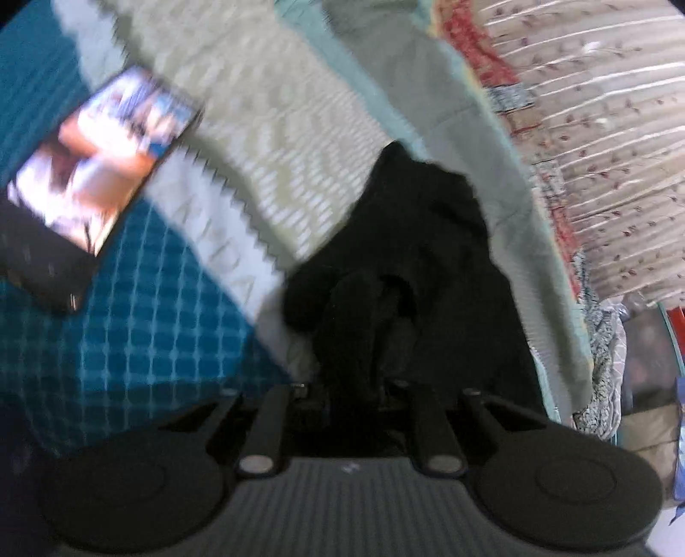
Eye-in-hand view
- Along the viewing direction, how far away is the blue waffle blanket at pixel (128, 342)?
- 10.9 cm.
- What distance is the lit phone at pixel (99, 158) from the camera at?
- 11.2 cm.
- Distance from the lit phone at pixel (99, 158) to the blue waffle blanket at pixel (128, 342)?
- 9.5 cm.
- Which lies at the greater depth: the spot at (311, 160) or the spot at (585, 190)?
- The spot at (585, 190).
- Estimate the distance that separates the spot at (150, 116) and the spot at (297, 285).
- 13.8 cm.
- What is the depth value of the spot at (96, 152)?
- 11.1 cm.
- What depth would a depth sensor at the camera report for the spot at (177, 293)?
- 13.1 cm.
